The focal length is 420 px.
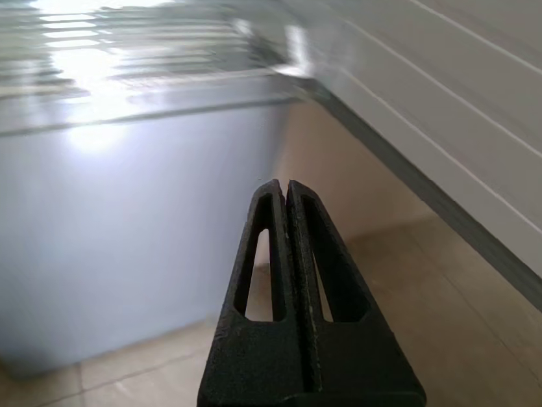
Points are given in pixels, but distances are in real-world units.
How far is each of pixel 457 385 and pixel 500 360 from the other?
7.15 inches

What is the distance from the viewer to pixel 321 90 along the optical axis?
56.4cm

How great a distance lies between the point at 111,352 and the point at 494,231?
0.98m

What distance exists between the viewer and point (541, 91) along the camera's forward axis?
1.162ft

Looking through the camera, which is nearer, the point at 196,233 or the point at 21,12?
the point at 21,12

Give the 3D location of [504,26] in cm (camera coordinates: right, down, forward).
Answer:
(19.7, -14.9, 36.3)

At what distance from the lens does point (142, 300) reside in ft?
3.18

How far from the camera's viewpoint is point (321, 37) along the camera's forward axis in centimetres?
53.9

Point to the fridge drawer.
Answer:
(78, 96)

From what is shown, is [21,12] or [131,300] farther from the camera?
[131,300]

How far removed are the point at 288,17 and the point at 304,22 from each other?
0.04 meters

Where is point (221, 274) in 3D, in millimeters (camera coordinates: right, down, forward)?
(-125, 175, 1033)

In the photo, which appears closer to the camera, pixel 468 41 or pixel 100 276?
pixel 468 41

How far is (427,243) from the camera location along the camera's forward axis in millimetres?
1560

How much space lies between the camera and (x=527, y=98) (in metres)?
0.36

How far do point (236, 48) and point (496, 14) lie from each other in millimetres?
375

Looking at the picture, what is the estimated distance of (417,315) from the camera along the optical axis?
1.36m

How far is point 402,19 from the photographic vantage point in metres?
0.44
